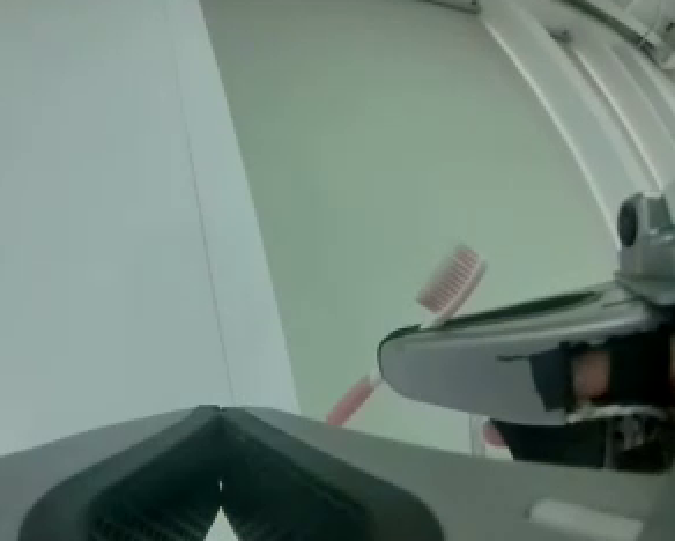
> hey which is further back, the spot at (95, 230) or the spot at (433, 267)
The spot at (433, 267) lies farther out.
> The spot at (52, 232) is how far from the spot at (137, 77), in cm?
The distance is about 39.7 cm.
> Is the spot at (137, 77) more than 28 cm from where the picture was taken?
yes
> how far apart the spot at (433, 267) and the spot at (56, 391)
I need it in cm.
I get 87.2 cm.
